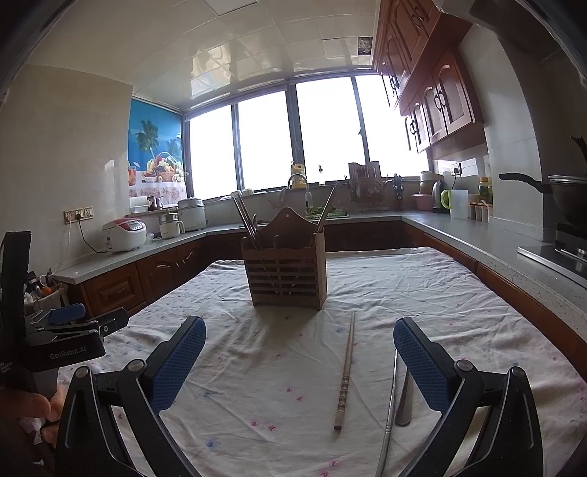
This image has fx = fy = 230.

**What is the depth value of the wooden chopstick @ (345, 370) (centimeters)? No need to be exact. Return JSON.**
{"answer_cm": 24}

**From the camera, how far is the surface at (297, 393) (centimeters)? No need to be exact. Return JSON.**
{"answer_cm": 21}

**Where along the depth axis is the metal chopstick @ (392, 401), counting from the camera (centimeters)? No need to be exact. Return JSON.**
{"answer_cm": 17}

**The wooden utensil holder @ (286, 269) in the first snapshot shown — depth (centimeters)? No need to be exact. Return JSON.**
{"answer_cm": 40}

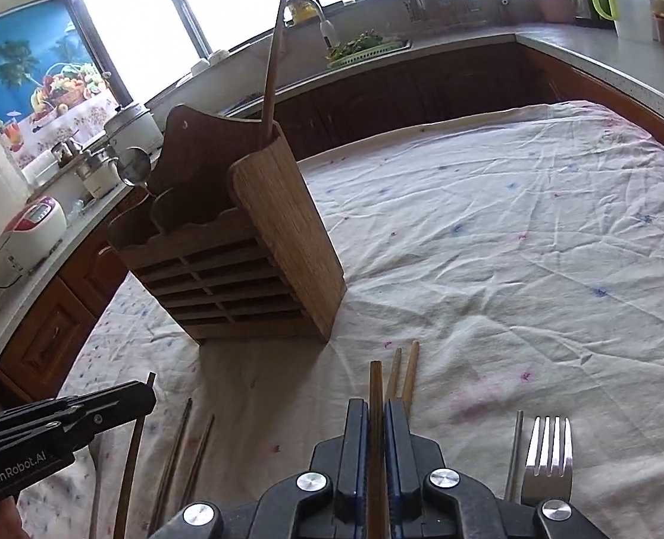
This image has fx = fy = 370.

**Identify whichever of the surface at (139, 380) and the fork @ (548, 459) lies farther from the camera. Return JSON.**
{"answer": "surface at (139, 380)"}

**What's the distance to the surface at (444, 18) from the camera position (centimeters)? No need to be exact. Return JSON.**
{"answer_cm": 119}

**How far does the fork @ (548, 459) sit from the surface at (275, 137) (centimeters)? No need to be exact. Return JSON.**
{"answer_cm": 24}

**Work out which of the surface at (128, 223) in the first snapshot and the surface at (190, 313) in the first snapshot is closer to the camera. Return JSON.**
{"answer": "surface at (190, 313) in the first snapshot"}

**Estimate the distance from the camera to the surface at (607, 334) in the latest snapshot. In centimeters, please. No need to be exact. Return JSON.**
{"answer_cm": 17}

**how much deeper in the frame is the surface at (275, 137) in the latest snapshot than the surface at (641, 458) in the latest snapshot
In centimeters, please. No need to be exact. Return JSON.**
{"answer_cm": 12}

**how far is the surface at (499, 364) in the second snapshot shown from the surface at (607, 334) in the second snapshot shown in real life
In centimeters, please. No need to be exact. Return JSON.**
{"answer_cm": 7}

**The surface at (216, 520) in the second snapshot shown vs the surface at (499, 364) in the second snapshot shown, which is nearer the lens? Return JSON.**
{"answer": "surface at (216, 520) in the second snapshot shown"}

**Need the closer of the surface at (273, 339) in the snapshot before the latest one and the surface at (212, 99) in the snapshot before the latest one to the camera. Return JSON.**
{"answer": "surface at (273, 339) in the snapshot before the latest one"}

